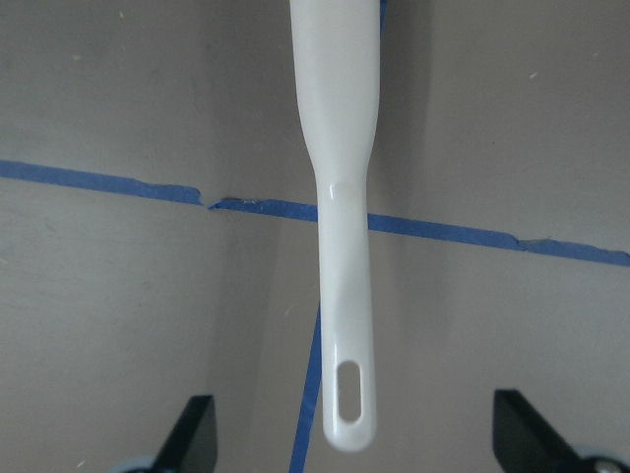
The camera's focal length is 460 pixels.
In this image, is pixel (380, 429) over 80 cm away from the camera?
Nope.

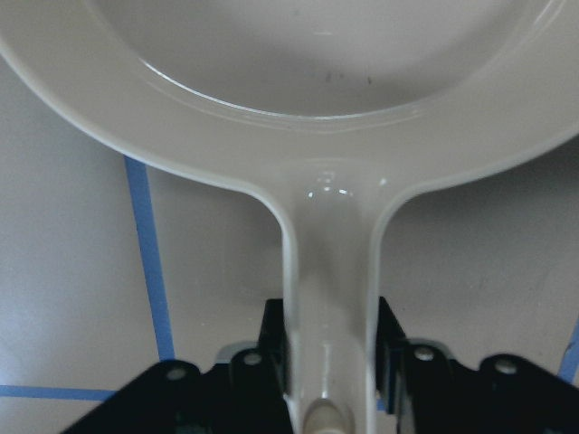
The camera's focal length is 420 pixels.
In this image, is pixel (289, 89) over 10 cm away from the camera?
Yep.

